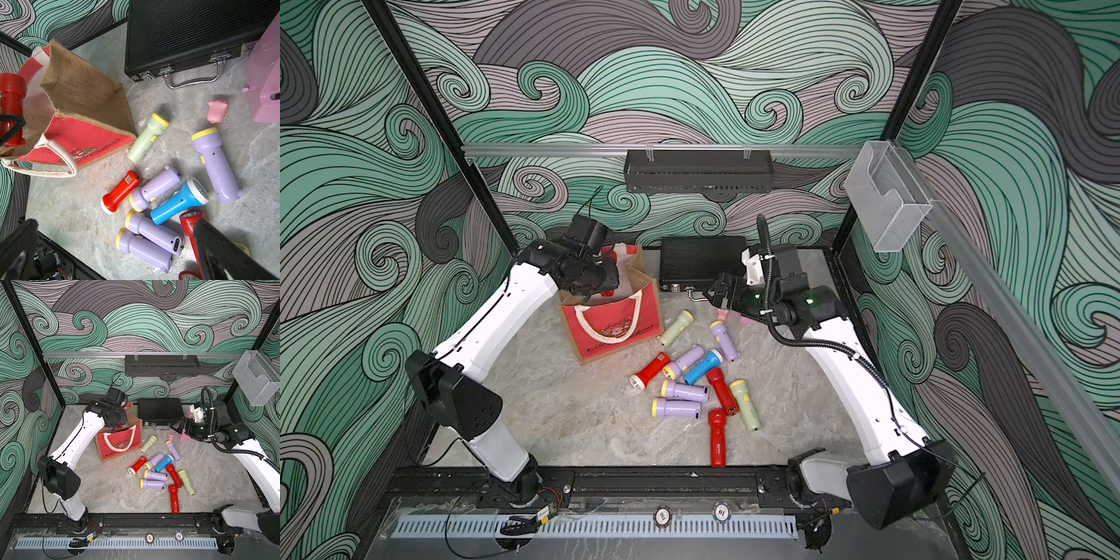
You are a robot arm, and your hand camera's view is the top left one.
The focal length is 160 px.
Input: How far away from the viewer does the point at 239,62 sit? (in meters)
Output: Somewhere near 0.349m.
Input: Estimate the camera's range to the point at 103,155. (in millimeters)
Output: Estimated at 454mm.
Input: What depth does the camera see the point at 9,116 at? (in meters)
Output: It's about 0.233m away.
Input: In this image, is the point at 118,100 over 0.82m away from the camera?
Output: Nope
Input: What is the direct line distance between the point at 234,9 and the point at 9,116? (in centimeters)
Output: My estimate is 42.6cm.
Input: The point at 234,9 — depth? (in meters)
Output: Depth: 0.306m.
